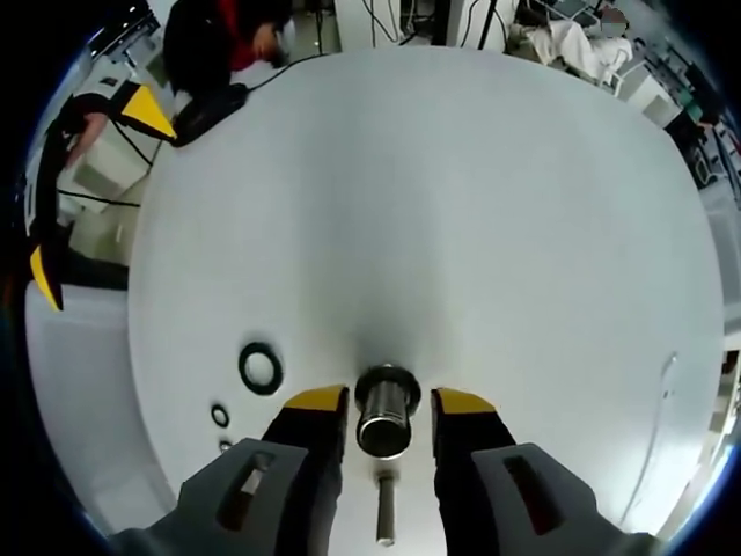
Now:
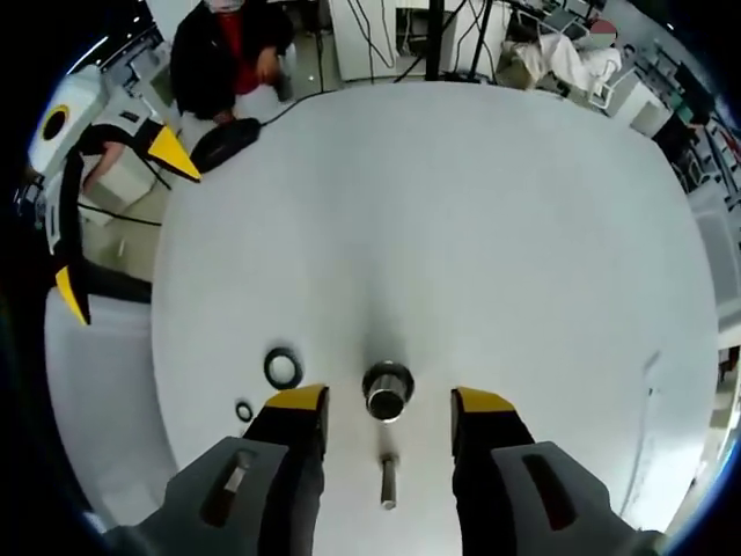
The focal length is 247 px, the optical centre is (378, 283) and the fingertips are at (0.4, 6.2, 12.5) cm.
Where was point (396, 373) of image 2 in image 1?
[397, 380]
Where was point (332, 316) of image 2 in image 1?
[319, 306]
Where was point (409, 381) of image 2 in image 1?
[413, 389]
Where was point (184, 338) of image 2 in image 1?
[160, 330]
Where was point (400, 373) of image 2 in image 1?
[401, 380]
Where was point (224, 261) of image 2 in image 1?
[200, 240]
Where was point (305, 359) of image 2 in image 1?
[286, 358]
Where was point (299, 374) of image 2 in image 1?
[280, 375]
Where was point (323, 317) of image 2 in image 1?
[308, 307]
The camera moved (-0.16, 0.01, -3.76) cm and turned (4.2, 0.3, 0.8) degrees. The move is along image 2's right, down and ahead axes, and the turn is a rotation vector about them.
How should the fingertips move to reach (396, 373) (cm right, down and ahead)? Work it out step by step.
Match in image 1: (397, 380)
Lens distortion: small
Without the rotation = (397, 380) rotated by (-4.2, -0.3, -0.8) degrees = (398, 401)
Parallax in y = 401 - 373 = 28 px
Pixels from centre = 401 - 283 = 118 px
Depth = (focal length · move down - pixels from centre · move ahead) / parallax = (247 · 0.01 - 118 · (-3.76)) / 28 = (2.47 - (-443.68)) / 28 = 446.15 / 28 = 15.9 cm
Right of the camera ≈ 1.2 cm
Down from the camera ≈ 6.1 cm
From the fingertips = (right, down, depth) - fingertips = (1.2, 6.1, 15.9) - (0.4, 6.2, 12.5) = (0.8, -0.1, 3.4) cm
If I closed now, would that point be between the fingertips? no
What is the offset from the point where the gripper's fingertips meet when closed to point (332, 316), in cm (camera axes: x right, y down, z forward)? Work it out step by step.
Match in image 1: (319, 306)
Lens distortion: too large to triangulate
Depth ≈ 18.3 cm
Right of the camera = (x - centre x) · depth / focal length = (332 - 378) · 18.3 / 247 = -3.4 cm
Down from the camera = (y - centre y) · depth / focal length = (316 - 283) · 18.3 / 247 = 2.4 cm
From the fingertips = (right, down, depth) - fingertips = (-3.4, 2.4, 18.3) - (0.4, 6.2, 12.5) = (-3.8, -3.8, 5.8) cm
If I closed now, would that point be between the fingertips? no
